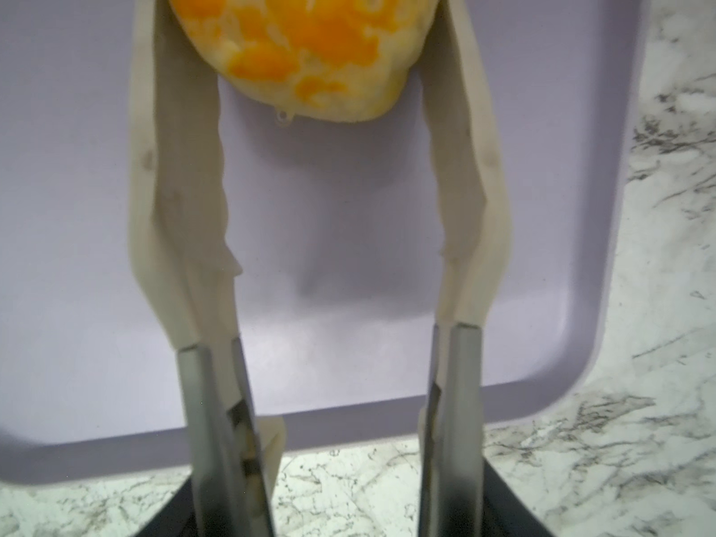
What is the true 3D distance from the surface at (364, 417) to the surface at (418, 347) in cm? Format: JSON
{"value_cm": 3.8}
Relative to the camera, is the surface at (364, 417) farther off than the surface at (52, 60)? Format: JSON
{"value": true}
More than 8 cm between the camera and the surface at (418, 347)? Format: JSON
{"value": true}
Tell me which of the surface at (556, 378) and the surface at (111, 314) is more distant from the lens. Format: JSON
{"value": "surface at (556, 378)"}
